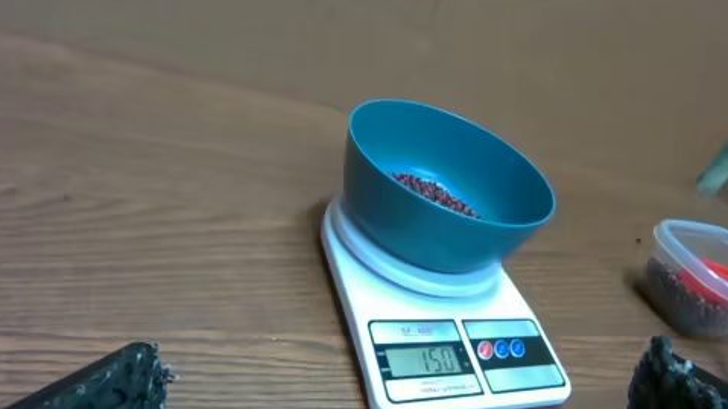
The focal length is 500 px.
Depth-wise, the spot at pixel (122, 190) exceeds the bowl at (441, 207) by 78 mm.
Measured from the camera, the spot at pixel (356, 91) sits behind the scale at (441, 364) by 327 mm.
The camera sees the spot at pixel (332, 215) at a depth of 379 mm.
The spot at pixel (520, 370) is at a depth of 330 mm.
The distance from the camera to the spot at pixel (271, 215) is 408 mm.
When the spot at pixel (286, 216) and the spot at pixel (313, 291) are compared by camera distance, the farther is the spot at pixel (286, 216).
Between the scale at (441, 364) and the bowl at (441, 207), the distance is 101 mm.
